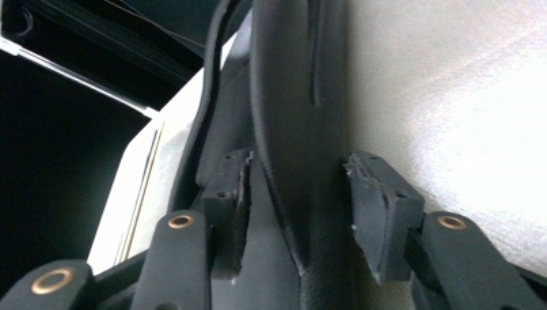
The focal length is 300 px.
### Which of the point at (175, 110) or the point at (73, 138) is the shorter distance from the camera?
point at (175, 110)

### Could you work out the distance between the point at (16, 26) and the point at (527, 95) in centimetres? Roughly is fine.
157

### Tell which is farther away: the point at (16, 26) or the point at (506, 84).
point at (16, 26)

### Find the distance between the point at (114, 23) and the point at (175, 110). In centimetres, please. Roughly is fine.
118

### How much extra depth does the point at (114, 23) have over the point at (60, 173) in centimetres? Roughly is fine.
42

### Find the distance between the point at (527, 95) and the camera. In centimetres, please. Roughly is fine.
9

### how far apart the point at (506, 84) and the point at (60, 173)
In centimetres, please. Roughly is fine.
106

